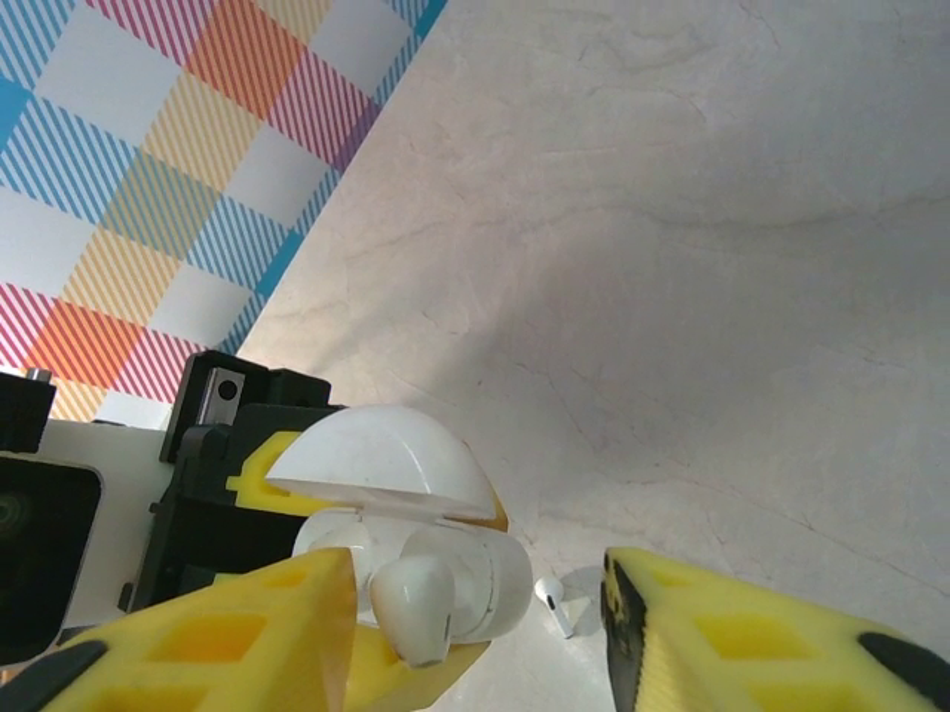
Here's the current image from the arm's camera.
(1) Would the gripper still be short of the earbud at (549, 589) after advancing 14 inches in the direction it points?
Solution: no
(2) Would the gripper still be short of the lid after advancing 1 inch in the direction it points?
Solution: no
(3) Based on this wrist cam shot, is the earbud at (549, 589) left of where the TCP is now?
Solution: no
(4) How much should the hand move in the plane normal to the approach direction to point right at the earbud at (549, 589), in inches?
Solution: right: 1.7, then down: 7.2
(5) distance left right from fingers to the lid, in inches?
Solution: left: 0.7
